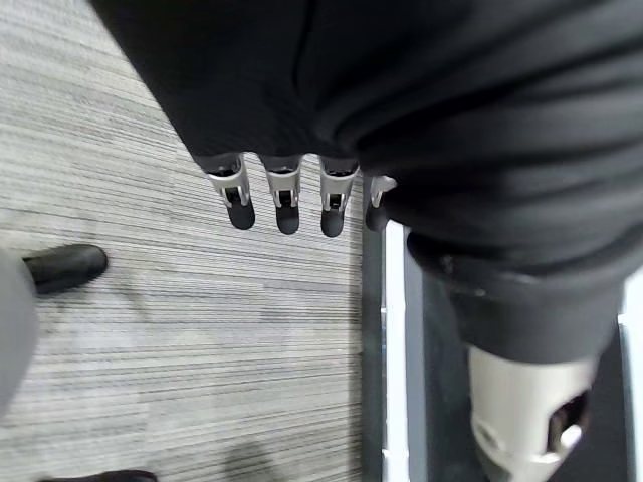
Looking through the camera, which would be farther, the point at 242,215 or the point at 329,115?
the point at 242,215

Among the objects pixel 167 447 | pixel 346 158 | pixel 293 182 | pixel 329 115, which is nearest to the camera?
pixel 329 115

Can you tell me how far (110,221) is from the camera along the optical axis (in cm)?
51.0

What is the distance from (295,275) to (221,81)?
630mm

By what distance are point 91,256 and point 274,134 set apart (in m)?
0.53

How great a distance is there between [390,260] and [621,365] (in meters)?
0.38

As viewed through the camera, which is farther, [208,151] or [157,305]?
[157,305]

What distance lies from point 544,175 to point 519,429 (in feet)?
0.21

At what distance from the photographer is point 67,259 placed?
0.45m

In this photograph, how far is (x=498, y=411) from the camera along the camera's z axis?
77 mm

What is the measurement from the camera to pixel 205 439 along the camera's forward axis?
0.57 m

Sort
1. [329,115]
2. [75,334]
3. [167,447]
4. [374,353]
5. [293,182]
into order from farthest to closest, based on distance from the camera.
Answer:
[374,353] > [167,447] > [75,334] > [293,182] > [329,115]

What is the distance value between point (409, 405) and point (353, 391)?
0.492 ft

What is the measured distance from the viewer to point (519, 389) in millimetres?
71

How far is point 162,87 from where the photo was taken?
69mm

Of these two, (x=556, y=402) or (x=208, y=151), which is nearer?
(x=556, y=402)

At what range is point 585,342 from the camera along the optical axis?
2.43 inches

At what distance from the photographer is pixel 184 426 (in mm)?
554

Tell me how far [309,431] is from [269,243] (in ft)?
1.38

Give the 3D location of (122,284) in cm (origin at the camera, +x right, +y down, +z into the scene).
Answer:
(-33.7, 4.1, 51.4)

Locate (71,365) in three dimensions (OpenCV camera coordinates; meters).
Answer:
(-0.387, 0.159, 0.474)

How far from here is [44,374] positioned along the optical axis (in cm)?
45.6

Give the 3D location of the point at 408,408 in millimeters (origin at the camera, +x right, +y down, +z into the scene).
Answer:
(168, 311, 658)
